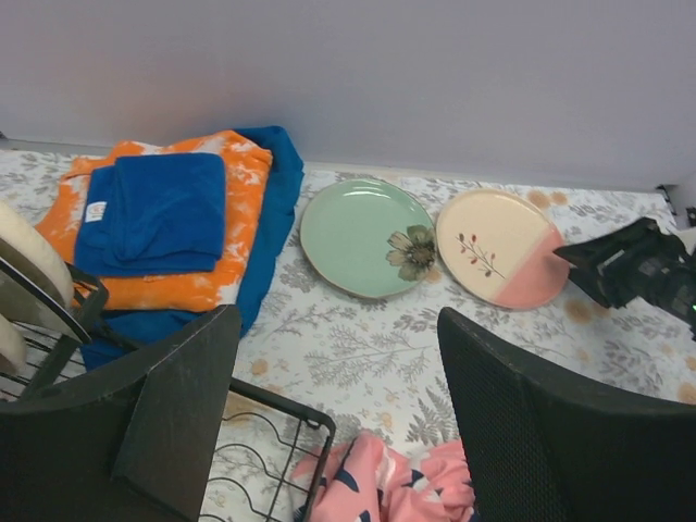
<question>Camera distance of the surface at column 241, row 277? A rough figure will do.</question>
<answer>53 cm or so.</answer>
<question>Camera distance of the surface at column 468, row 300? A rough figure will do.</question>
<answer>61 cm or so.</answer>
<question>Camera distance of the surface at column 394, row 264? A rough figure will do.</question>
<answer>61 cm or so.</answer>
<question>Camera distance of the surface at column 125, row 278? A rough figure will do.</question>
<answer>50 cm or so.</answer>
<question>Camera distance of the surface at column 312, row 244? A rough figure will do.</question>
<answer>59 cm or so.</answer>
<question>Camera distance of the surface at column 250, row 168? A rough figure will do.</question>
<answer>58 cm or so.</answer>
